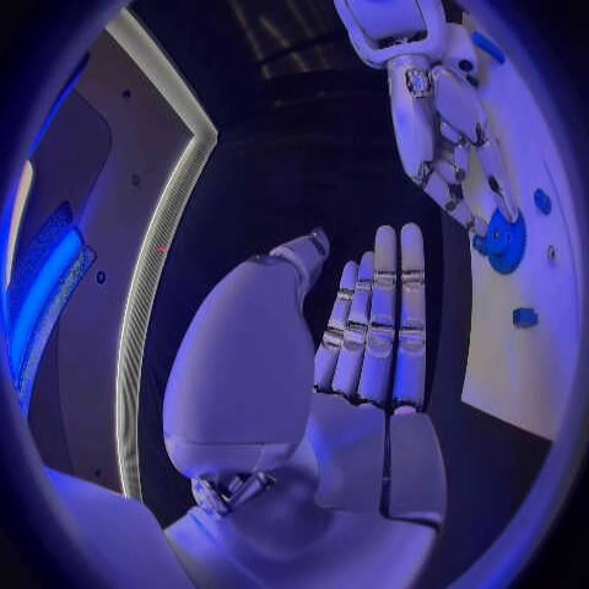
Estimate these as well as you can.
Question: Taking depth into account, what's the distance between the spot at pixel (198, 160) and the spot at pixel (198, 141)? Tell me briefly.
Answer: About 6.6 inches, straight-line.

Question: What is the Euclidean distance between the spot at pixel (242, 133) and the spot at pixel (233, 150)? Tell me briefly.
Answer: The distance is about 7.2 inches.

Question: What's the camera's distance to the spot at pixel (233, 150)? Tell me briefly.
Answer: The spot at pixel (233, 150) sits about 37.5 inches away.

Question: What is the distance between the camera and the spot at pixel (198, 160)? Tell me briefly.
Answer: Approximately 40.6 inches.

